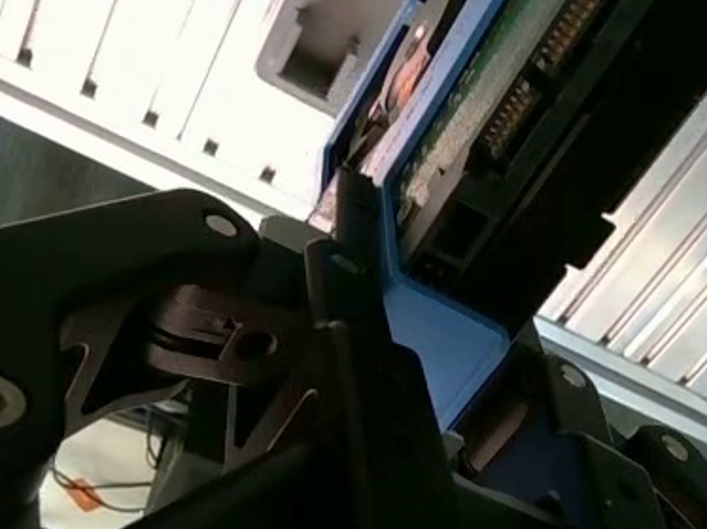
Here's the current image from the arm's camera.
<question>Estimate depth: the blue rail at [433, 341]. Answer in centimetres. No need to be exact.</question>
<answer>It's roughly 13 cm from the lens.</answer>
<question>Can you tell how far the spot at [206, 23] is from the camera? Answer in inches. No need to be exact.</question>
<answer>It's 18 in away.</answer>
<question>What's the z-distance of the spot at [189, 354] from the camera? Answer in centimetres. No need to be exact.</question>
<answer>The spot at [189, 354] sits about 11 cm away.</answer>
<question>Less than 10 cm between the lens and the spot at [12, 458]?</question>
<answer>Yes.</answer>
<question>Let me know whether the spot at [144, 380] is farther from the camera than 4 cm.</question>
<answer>Yes.</answer>
